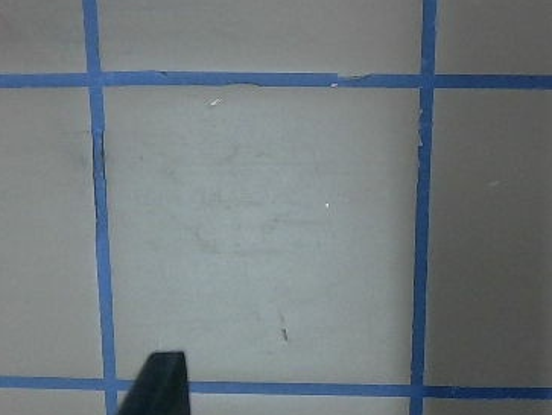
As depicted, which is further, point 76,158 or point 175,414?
point 76,158

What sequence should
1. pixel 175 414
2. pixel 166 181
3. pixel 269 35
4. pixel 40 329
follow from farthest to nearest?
pixel 40 329, pixel 166 181, pixel 269 35, pixel 175 414

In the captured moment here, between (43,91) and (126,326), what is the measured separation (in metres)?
0.19

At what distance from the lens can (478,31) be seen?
0.48 m

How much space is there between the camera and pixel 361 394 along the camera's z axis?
553 mm

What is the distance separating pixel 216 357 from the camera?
1.842ft

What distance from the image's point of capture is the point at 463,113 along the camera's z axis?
49.7 centimetres

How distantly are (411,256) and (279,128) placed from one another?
0.14 meters

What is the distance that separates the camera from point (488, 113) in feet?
1.62

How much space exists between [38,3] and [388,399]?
39.0 cm

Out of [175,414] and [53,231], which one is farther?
[53,231]

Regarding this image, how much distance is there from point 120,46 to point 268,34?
0.11m

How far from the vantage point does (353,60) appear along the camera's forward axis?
50.0cm

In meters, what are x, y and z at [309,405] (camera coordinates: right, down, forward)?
(0.027, 0.154, 0.560)

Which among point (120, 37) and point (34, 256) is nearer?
point (120, 37)

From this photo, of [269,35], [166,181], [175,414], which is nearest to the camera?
[175,414]

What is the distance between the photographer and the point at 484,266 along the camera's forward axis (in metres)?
0.52

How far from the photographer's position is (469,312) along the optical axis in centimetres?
52.8

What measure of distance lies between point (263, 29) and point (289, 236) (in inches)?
5.97

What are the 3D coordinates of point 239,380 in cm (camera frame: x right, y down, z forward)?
(-2.8, 13.5, 56.3)

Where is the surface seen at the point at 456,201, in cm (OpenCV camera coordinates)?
(13.2, -0.4, 51.1)

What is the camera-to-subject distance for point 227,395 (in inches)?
22.33

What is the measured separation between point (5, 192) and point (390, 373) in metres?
0.32
